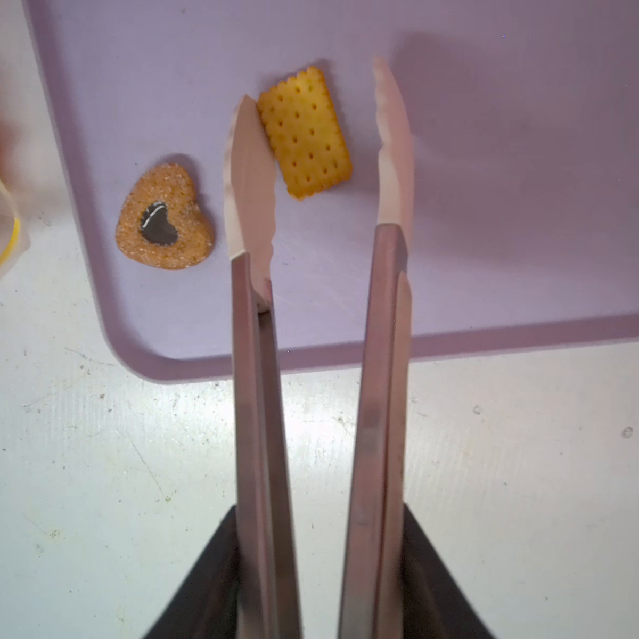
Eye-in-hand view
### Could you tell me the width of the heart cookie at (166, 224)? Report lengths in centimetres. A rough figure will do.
5 centimetres.

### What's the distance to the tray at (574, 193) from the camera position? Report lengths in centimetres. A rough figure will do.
17 centimetres.

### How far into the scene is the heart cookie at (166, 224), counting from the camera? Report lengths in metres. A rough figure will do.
0.19 metres.

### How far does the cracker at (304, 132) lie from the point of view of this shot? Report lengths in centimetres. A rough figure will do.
17 centimetres.

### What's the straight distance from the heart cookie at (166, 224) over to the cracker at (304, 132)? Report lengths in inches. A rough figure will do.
3 inches.

